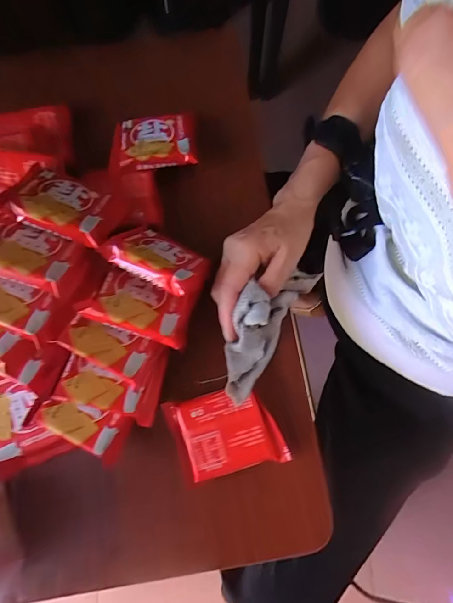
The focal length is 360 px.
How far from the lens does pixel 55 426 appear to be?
1.004 ft

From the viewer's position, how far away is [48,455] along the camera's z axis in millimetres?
333

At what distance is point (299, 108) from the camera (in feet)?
3.70

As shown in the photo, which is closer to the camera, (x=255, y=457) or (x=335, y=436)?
(x=255, y=457)

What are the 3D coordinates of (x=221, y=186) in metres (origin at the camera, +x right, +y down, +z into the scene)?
(-0.006, -0.124, 0.385)

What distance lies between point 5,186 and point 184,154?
0.589ft

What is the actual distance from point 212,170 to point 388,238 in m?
0.19

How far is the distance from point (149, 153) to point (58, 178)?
3.57 inches

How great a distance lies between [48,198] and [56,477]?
0.26m

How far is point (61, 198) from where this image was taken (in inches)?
12.74

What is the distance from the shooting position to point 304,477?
0.35m

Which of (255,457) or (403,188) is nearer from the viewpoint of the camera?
(403,188)

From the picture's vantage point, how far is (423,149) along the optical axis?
224 millimetres

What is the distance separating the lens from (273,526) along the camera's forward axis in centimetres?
32.9

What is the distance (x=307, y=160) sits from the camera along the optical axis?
350mm

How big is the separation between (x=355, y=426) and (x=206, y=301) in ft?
0.79

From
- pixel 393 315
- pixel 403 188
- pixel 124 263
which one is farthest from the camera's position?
pixel 393 315

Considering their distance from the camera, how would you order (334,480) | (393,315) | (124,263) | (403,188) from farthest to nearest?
(334,480), (393,315), (124,263), (403,188)

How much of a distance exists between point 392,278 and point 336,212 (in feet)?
0.32

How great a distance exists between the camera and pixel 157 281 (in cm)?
30.2

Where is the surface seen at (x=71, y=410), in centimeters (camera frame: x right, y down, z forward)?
(-13.6, 9.6, 31.4)

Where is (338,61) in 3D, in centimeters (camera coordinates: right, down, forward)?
(33.0, -70.6, 104.9)

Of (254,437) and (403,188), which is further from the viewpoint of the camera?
(254,437)
